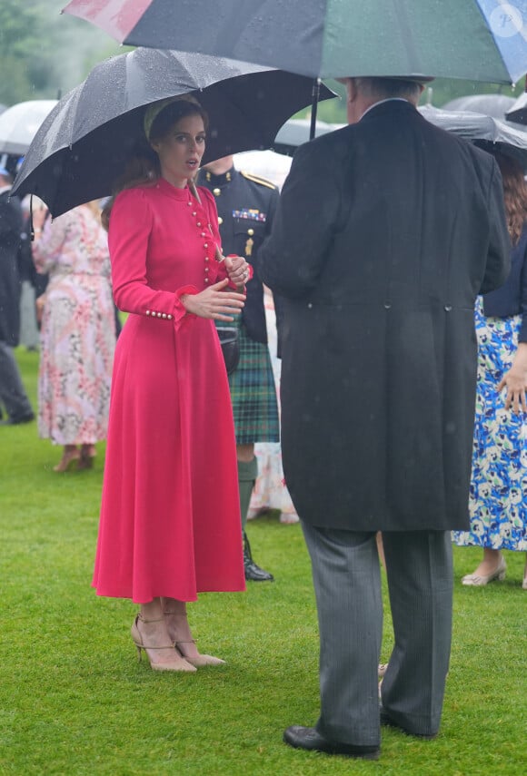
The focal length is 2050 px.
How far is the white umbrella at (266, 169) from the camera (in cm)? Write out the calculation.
Edges: (233, 156), (285, 178)
Real span ≈ 37.5 cm
Apparent span = √((285 - 233)² + (178 - 156)²) = 56 px
Distance = focal length × real span / apparent span = 2050 × 37.5 / 56 = 1372.8 cm
